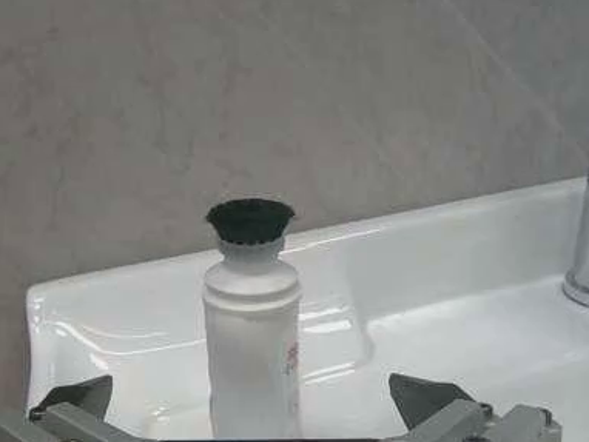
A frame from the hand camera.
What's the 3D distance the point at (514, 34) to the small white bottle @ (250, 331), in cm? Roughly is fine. Roughly 33 cm.
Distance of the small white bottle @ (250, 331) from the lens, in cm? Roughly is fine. Roughly 23 cm.
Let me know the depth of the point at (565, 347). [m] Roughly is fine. It's 0.41 m away.
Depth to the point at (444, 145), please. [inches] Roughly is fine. About 18 in.
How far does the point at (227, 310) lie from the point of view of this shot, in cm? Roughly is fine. About 23 cm.
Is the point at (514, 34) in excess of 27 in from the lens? no
